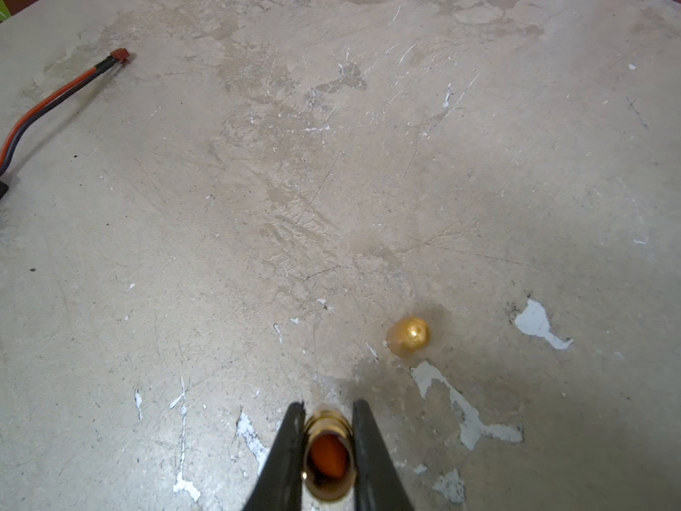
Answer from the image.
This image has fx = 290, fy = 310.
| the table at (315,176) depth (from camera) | 21.6 centimeters |
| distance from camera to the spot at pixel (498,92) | 24.2 centimeters |
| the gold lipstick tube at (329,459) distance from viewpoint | 8.0 centimeters |
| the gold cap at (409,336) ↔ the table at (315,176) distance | 13.0 centimeters |
